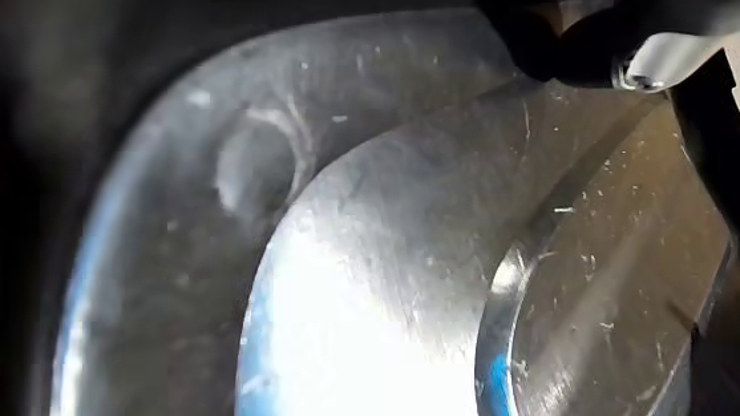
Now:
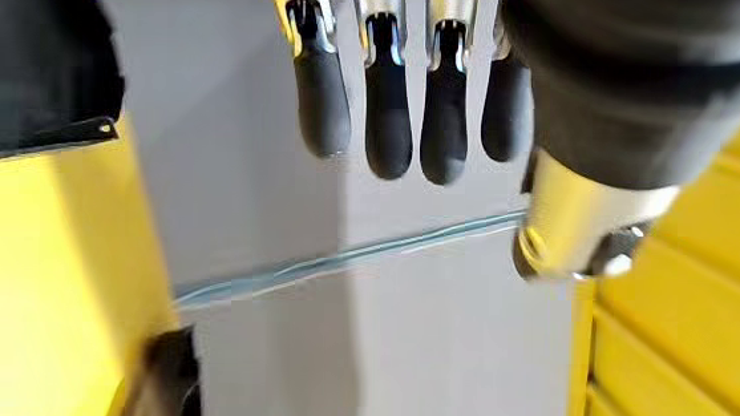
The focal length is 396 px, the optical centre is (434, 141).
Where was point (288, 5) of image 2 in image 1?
moved
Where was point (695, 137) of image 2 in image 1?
moved
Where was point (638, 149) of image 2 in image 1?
on the gripper
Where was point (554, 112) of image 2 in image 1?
on the gripper
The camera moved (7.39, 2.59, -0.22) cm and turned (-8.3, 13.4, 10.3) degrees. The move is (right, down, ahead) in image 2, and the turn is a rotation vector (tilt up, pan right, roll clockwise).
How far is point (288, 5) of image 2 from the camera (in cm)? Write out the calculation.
Match in image 1: it moved, so can't triangulate
Depth ≈ 12.4 cm
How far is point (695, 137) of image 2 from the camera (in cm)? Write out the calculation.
Match in image 1: it moved, so can't triangulate
Depth ≈ 6.6 cm
